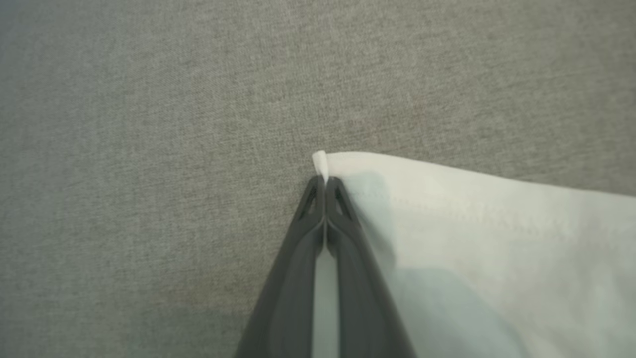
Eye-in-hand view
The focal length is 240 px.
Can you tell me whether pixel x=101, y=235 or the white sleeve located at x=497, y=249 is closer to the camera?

The white sleeve located at x=497, y=249

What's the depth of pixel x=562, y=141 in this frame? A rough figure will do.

8 centimetres

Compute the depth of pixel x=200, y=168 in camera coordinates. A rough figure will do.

10 centimetres

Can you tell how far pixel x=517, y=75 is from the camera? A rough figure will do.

9 centimetres

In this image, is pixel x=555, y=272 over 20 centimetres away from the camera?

Nope

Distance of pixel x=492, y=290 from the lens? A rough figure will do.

8 centimetres

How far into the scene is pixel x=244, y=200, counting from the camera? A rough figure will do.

10 centimetres

